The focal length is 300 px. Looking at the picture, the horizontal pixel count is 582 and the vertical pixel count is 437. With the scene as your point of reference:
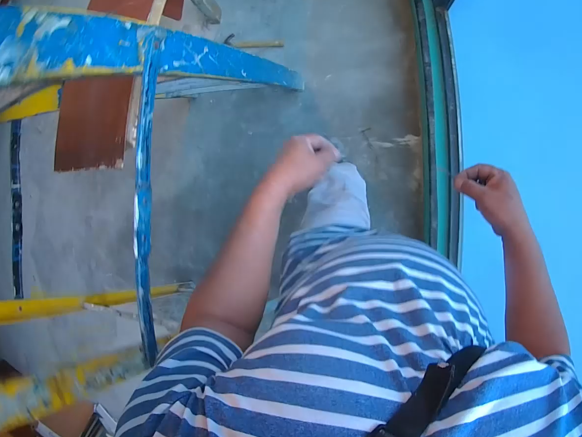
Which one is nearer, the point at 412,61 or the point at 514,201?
the point at 514,201

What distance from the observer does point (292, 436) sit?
0.153m

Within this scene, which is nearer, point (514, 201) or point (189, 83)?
point (514, 201)

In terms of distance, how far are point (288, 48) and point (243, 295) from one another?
1.240m

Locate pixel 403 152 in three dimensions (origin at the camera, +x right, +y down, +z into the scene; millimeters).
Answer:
(490, -296, 1244)

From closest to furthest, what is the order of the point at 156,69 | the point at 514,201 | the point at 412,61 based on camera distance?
the point at 514,201 → the point at 156,69 → the point at 412,61

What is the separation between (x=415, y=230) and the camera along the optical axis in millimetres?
1222

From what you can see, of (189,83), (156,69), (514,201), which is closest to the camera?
(514,201)

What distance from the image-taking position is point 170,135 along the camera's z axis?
1.431m

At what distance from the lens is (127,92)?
46.8 cm

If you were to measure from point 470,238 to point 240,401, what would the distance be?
1.134 m

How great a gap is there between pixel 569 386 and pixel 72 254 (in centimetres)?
227.1

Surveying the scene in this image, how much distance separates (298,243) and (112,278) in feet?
4.920

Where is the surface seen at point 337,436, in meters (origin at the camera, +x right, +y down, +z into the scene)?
(0.024, 0.135, 0.150)

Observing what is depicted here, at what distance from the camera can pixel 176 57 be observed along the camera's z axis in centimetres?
40.6

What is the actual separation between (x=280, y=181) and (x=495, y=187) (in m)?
0.301

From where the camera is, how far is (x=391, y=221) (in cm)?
122.2

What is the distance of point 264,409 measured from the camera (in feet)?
0.563

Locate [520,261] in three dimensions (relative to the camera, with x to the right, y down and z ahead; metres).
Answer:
(0.307, 0.058, 0.319)

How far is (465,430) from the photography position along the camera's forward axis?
134mm

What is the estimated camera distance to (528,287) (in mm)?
306

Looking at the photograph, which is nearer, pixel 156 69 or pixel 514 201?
pixel 514 201

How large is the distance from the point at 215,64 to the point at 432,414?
623 mm
